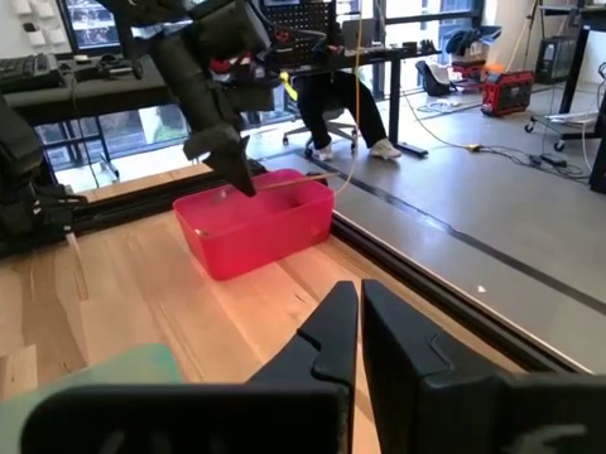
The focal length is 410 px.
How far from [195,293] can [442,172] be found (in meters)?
2.684

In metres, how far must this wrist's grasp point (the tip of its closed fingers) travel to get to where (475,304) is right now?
0.337

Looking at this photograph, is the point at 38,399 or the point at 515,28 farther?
the point at 515,28

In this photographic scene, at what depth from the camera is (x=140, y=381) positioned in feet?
0.980

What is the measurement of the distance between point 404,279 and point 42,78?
35.36 inches

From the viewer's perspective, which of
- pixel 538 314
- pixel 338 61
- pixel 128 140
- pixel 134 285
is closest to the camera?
pixel 134 285

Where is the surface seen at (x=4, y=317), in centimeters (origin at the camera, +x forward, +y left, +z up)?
(45.8, 32.9, -10.0)

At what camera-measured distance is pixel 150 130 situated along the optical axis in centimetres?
342.4

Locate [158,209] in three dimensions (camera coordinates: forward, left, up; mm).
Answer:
(664, 231, 28)

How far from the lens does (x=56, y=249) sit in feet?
1.914

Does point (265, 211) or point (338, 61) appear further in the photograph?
point (338, 61)

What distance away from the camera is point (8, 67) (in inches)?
38.68

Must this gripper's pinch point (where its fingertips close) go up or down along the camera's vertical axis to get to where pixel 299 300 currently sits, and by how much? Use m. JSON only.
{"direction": "down", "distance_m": 0.063}

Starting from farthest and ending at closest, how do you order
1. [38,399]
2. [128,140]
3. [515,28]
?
[515,28], [128,140], [38,399]

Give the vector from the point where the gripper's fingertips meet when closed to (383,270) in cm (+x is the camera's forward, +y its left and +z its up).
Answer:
(37.7, -8.2, -3.4)

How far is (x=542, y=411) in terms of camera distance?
3.4 centimetres

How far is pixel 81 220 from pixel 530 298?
1.683 metres

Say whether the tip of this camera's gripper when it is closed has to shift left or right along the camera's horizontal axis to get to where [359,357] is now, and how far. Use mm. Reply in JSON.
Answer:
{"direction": "right", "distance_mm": 34}

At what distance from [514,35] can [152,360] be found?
552.1cm

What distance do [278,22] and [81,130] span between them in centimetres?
191.1

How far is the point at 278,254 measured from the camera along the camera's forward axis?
1.699 ft

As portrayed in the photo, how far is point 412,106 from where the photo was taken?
4196mm

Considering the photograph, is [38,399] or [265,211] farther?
[265,211]

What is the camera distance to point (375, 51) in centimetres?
260.8

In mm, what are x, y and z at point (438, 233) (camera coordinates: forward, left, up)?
(2168, -730, -37)

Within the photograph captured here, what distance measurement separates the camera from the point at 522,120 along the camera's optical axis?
3.761 metres

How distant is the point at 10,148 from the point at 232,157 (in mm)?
278
